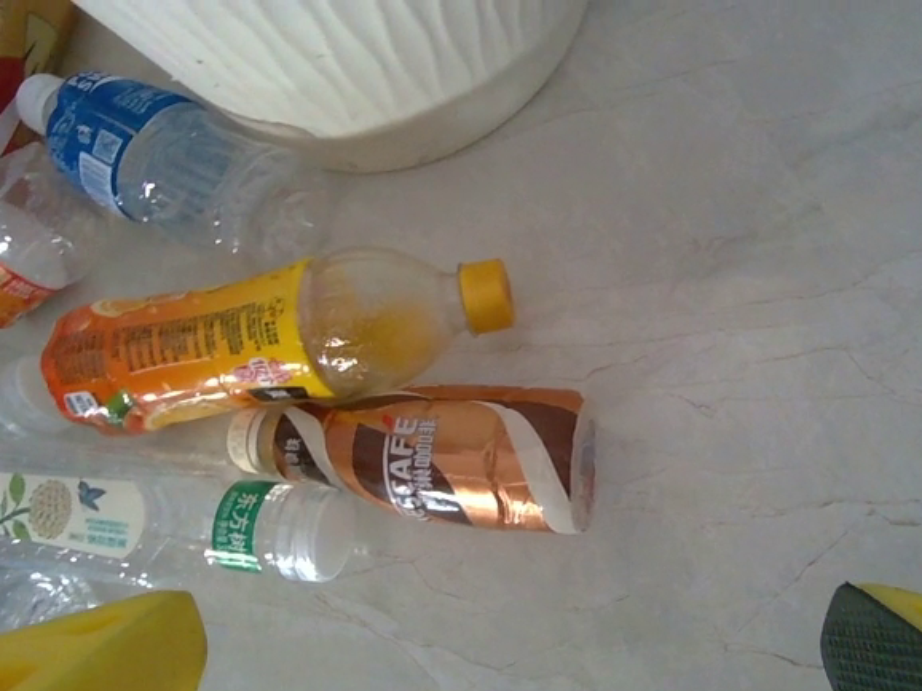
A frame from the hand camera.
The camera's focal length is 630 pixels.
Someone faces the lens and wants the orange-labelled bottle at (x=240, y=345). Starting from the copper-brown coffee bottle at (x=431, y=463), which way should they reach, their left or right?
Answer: right
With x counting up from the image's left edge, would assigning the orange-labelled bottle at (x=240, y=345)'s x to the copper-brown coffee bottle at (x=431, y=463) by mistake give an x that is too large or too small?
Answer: too small
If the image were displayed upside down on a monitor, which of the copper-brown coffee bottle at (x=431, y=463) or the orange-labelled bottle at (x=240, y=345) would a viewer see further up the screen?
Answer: the copper-brown coffee bottle
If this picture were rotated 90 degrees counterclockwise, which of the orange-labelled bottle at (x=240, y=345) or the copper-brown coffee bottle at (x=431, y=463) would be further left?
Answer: the orange-labelled bottle
